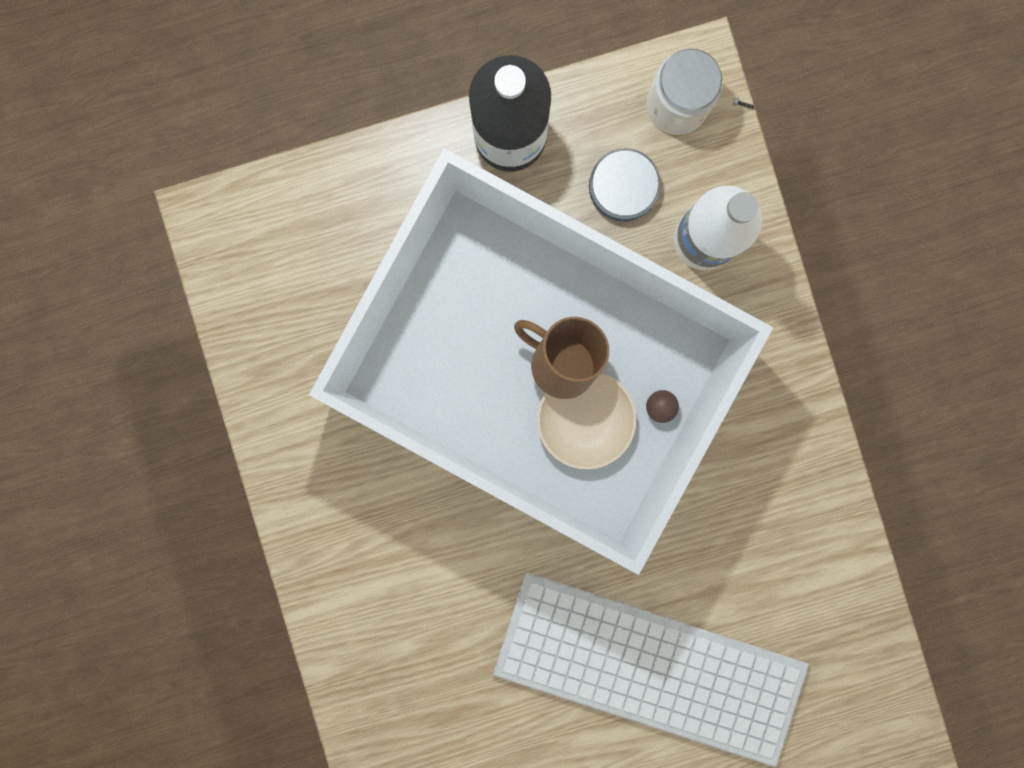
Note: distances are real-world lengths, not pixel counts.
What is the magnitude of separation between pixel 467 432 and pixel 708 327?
1.042 ft

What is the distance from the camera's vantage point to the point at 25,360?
8.952 feet

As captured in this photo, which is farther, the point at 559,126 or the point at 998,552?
the point at 998,552

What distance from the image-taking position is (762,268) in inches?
70.93

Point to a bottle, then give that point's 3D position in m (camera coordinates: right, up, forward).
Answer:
[718, 228], at (0.219, 0.165, 1.575)

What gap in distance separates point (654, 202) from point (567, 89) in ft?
0.584

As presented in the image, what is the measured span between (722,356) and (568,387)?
0.676 ft

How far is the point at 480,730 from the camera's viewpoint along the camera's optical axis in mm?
1795

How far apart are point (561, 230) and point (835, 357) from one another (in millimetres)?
1225

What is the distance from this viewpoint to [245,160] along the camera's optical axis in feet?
8.966

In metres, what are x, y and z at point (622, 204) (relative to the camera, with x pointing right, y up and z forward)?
(0.132, 0.214, 1.767)

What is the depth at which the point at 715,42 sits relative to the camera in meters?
1.805

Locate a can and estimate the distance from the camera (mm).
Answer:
(624, 184), 1768 mm

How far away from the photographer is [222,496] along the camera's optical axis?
8.943 ft

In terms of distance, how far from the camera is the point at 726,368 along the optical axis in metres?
1.684

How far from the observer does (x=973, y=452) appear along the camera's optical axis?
272.7cm

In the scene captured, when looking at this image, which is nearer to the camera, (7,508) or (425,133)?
(425,133)

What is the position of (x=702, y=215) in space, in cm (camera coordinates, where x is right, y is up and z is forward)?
(20.5, 18.1, 159.6)
